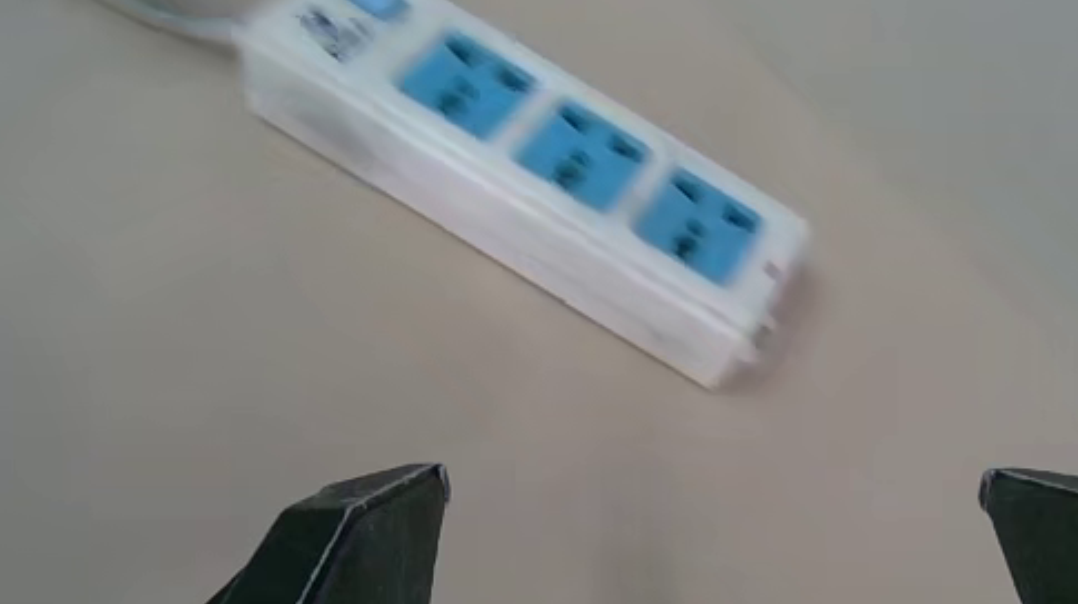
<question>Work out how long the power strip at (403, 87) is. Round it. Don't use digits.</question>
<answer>seven inches</answer>
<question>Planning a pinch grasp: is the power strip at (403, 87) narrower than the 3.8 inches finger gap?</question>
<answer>yes</answer>
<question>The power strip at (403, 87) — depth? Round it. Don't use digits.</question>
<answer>ten inches</answer>
